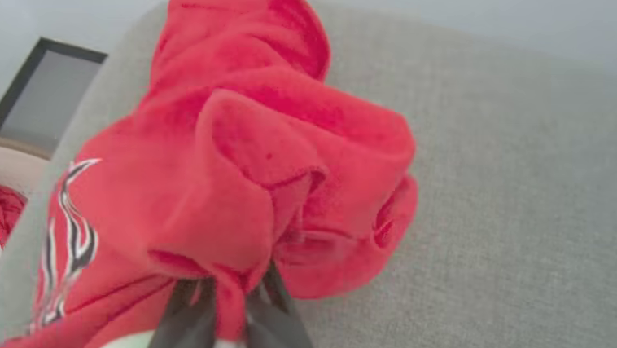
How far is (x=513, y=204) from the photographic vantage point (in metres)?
0.239

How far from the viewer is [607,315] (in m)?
0.217

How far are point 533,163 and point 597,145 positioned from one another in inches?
1.75

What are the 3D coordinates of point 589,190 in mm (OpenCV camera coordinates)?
(155, 10, 248)

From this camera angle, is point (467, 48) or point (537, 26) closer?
point (467, 48)

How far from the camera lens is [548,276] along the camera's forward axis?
22.3 centimetres

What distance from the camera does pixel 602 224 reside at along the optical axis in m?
0.239

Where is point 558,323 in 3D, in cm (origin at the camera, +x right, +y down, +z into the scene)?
(12.1, 7.3, 21.3)

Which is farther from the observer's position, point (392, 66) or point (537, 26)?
point (537, 26)

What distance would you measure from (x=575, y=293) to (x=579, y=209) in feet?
0.159

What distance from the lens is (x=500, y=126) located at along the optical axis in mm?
261

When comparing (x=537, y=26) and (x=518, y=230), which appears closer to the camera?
(x=518, y=230)

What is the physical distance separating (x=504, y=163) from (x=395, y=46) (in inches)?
3.98

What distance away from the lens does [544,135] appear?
0.262 meters

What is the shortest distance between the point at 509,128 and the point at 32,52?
686 millimetres

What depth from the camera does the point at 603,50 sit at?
406 mm

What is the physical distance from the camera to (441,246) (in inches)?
8.81

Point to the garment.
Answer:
[238,172]
